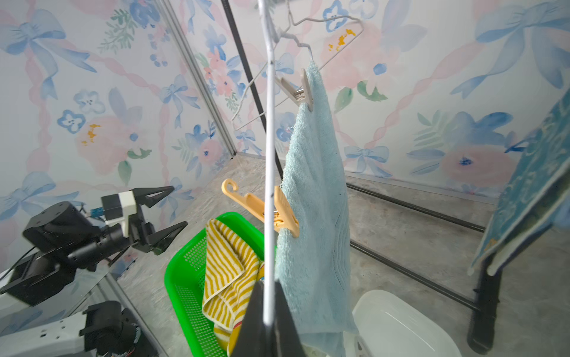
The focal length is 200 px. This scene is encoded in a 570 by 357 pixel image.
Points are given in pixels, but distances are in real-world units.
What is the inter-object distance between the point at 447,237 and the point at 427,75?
0.376m

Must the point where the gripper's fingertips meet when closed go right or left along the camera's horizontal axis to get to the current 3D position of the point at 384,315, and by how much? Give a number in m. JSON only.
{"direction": "right", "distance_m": 0.239}

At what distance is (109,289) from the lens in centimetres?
70.0

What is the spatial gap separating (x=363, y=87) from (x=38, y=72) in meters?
0.882

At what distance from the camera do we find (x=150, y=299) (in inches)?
24.76

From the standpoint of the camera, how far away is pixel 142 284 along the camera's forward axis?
2.224ft

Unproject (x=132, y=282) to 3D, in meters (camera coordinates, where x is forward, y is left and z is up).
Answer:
(0.693, 0.485, -0.336)

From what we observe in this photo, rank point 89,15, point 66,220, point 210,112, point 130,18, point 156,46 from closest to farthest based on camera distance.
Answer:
point 66,220
point 89,15
point 130,18
point 156,46
point 210,112

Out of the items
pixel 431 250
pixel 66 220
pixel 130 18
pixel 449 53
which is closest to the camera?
pixel 66 220

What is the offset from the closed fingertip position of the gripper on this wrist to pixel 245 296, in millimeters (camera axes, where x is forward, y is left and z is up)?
(364, 62, -200)

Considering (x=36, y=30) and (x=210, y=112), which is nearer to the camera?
(x=36, y=30)

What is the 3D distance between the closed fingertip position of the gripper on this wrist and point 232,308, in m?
0.447

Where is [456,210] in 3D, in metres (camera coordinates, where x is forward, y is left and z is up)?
(0.543, -0.503, -0.081)

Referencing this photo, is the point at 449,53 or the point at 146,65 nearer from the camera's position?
the point at 449,53

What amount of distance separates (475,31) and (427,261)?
0.466 meters

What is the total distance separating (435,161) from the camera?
22.94 inches

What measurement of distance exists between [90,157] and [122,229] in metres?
0.435

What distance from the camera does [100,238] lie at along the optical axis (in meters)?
0.381

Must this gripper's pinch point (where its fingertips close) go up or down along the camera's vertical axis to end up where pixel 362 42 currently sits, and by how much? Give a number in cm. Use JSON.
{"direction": "up", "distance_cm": 37.0}

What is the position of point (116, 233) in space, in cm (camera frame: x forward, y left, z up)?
(38.6, 30.2, -9.9)

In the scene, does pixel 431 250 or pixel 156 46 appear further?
pixel 156 46

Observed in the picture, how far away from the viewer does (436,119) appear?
518mm

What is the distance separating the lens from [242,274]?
0.506m

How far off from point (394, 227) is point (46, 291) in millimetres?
772

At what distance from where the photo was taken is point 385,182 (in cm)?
67.8

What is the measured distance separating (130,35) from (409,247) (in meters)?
1.047

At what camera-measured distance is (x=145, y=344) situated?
1.744ft
